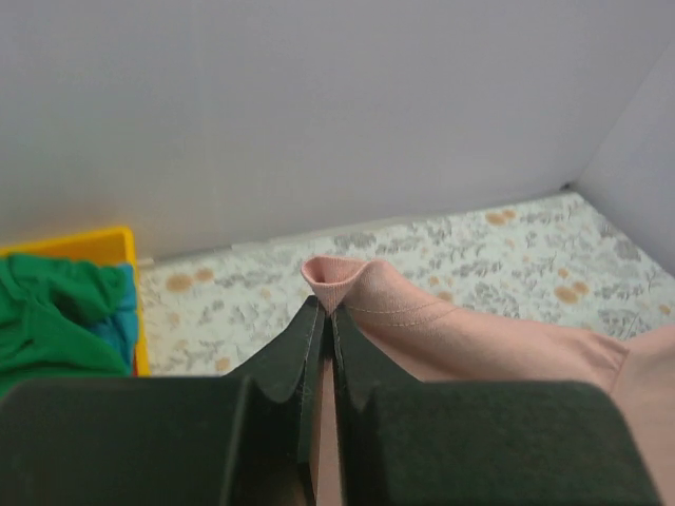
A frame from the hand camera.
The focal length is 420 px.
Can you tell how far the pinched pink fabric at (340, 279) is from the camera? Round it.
6 inches
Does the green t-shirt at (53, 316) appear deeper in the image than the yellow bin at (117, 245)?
no
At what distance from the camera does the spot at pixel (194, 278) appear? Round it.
26 inches
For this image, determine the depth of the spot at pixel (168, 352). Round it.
22 inches
